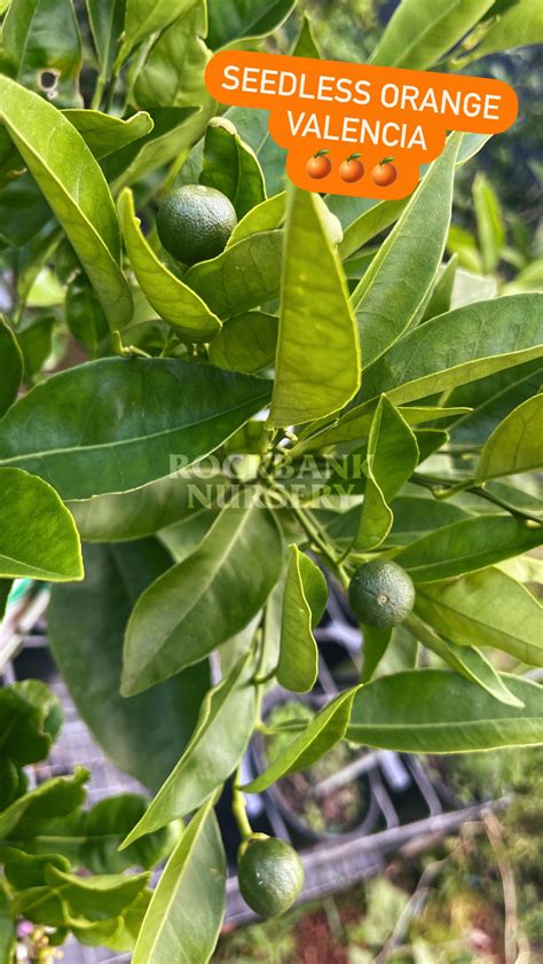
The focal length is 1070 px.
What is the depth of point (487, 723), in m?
0.39
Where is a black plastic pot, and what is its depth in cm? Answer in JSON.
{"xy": [281, 798], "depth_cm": 97.7}
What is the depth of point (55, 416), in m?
0.35
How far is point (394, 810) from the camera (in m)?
1.02
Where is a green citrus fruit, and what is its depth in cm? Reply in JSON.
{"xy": [269, 875], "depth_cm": 38.9}
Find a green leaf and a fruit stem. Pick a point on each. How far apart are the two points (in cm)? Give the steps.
Green leaf: at (101, 664), depth ≈ 44.0 cm
Fruit stem: at (239, 808), depth ≈ 42.3 cm
Offset across the image ≈ 7.9 cm
Depth offset = 44.0 − 42.3 = 1.7 cm
Distance = √(offset across the image² + depth offset²) = √(7.9² + 1.7²) = 8.1 cm
